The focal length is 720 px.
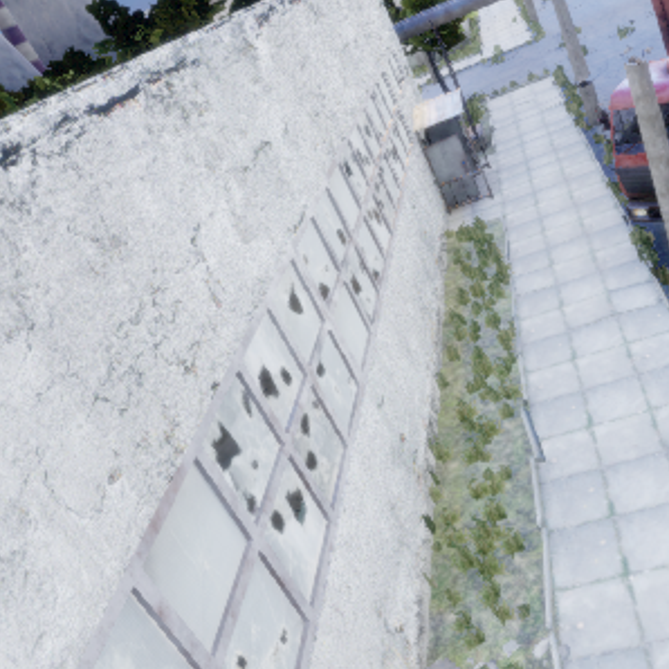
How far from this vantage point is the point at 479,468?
1234 centimetres

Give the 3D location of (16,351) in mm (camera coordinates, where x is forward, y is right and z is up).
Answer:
(4978, -2031, -74)

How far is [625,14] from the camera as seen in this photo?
3484cm

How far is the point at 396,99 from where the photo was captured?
20209 millimetres

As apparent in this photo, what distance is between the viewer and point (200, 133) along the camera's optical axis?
825 cm

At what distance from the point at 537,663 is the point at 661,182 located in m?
8.74

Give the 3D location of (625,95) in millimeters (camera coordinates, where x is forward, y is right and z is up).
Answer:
(13602, 5915, 4878)

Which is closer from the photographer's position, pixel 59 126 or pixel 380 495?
pixel 59 126

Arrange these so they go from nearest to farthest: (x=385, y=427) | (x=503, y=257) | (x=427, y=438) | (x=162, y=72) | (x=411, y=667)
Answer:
(x=162, y=72), (x=411, y=667), (x=385, y=427), (x=427, y=438), (x=503, y=257)

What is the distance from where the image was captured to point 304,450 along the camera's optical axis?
1509 cm

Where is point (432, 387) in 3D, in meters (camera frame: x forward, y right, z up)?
(14.26, 1.99, -0.98)

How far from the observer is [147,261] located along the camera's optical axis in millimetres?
6588

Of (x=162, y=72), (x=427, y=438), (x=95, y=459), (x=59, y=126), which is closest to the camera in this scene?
(x=95, y=459)

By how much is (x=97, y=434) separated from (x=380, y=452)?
5707 millimetres

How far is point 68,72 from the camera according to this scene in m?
47.3

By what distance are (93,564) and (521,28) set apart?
4592 centimetres

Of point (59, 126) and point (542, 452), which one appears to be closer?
point (59, 126)

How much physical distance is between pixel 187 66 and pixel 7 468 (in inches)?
215

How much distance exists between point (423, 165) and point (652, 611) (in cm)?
1492

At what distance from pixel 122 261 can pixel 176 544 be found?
9447mm

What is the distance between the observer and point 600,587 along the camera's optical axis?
9.43m

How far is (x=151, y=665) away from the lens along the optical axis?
12.2 meters
